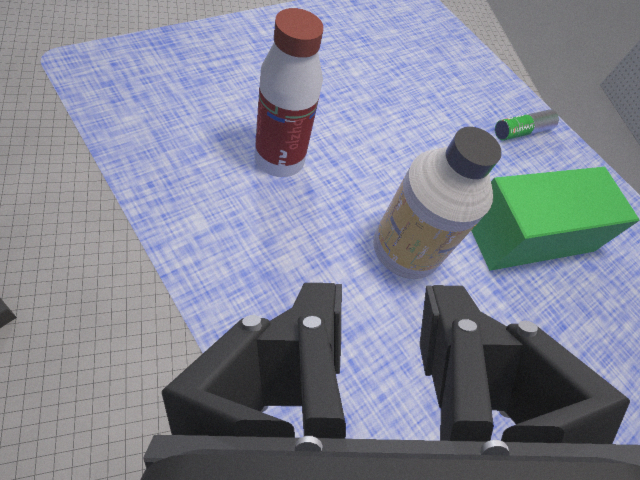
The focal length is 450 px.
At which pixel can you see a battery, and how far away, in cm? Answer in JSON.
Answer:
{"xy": [526, 124], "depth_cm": 43.8}

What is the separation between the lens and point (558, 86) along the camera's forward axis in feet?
6.388

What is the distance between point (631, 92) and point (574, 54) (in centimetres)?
37.7

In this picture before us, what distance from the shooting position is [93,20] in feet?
1.406

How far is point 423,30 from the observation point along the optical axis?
51.8 cm

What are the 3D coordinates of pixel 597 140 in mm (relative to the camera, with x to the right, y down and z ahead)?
(1171, -419, 1808)

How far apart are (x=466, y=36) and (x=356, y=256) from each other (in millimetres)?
347

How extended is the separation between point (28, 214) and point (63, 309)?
7.8cm

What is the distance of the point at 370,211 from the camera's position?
0.374 m

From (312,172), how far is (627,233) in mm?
311

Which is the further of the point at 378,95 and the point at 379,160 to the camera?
the point at 378,95

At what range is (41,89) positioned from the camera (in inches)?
14.91

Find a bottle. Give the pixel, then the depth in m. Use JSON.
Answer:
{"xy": [437, 204], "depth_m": 0.273}

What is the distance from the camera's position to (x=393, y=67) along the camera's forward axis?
0.474 m

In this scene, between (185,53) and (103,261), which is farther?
(185,53)

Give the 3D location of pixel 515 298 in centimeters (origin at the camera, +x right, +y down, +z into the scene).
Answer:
(16.1, 4.8, 35.6)

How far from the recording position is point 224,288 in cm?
31.9

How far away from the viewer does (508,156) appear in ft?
1.438

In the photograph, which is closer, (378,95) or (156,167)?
(156,167)
